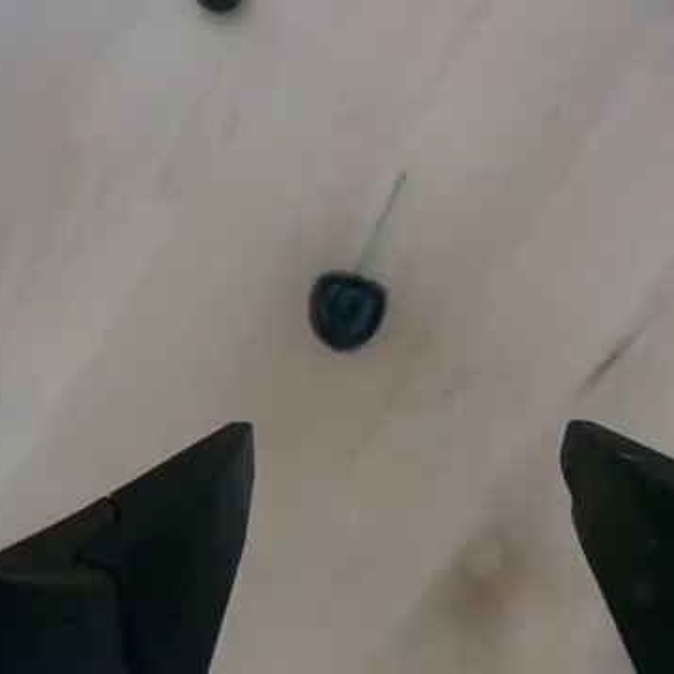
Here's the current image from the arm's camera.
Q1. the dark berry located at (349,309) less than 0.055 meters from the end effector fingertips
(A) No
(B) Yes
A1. A

